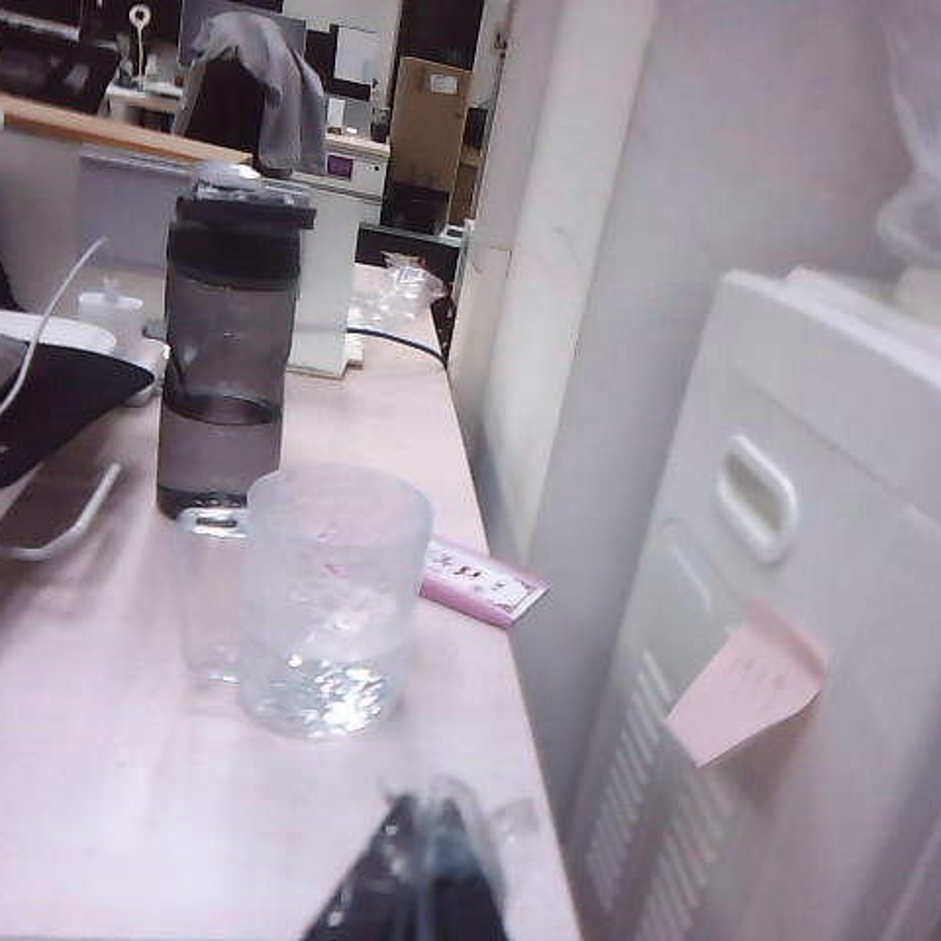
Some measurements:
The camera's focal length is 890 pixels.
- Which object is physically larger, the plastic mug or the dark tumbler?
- the dark tumbler
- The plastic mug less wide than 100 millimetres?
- yes
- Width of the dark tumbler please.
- 68 millimetres
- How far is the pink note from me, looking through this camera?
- 406 millimetres
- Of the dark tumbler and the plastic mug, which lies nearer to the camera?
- the plastic mug
